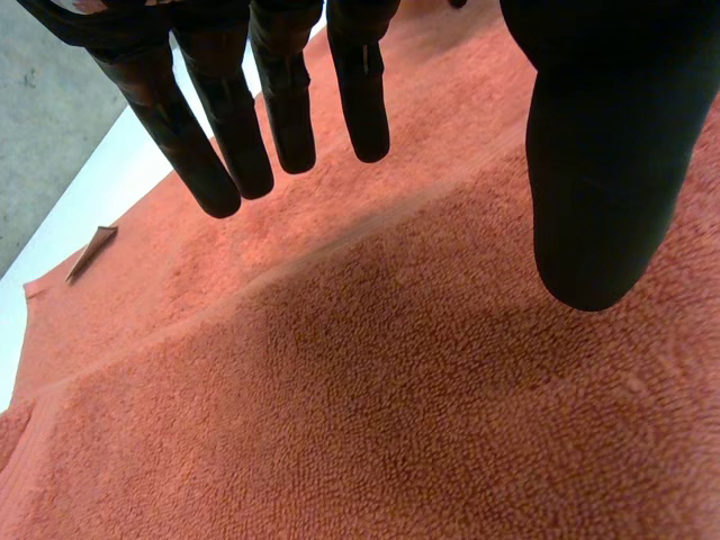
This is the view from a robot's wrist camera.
Which lies at the greater depth: pixel (x=77, y=200) or pixel (x=64, y=55)? Tell me briefly.
The more distant is pixel (x=64, y=55).
Which lies at the greater depth: pixel (x=35, y=169) or pixel (x=104, y=98)? Tell me briefly.
The more distant is pixel (x=104, y=98).
Which lies at the greater depth: pixel (x=45, y=126) or pixel (x=18, y=275)? Tell me briefly.
The more distant is pixel (x=45, y=126).
Tell me the distance from the camera to pixel (x=55, y=78). Report lengths in mm. Tell me briefly.
Roughly 607 mm from the viewpoint.
What distance separates pixel (x=64, y=55) from pixel (x=18, y=275)? Report lengths in mm. Tell me briefly.
Just about 348 mm.
